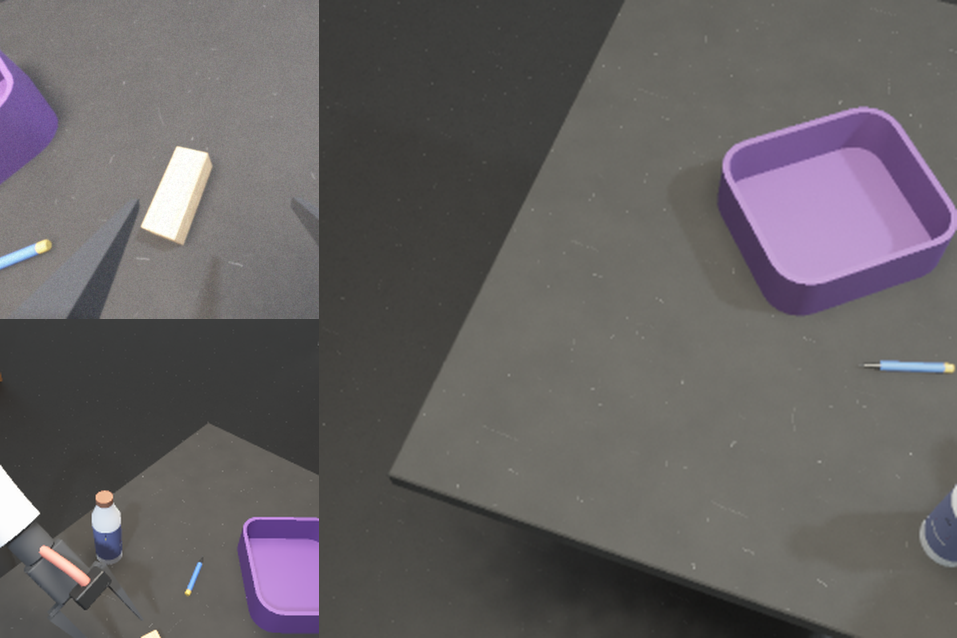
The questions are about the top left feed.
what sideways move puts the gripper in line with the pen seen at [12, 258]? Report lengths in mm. Left: 164 mm.
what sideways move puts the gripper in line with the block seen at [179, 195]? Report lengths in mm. Left: 20 mm.
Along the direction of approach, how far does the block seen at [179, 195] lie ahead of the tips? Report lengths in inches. 2.5 in.
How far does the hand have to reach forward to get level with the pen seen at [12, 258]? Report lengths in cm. 7.3 cm.
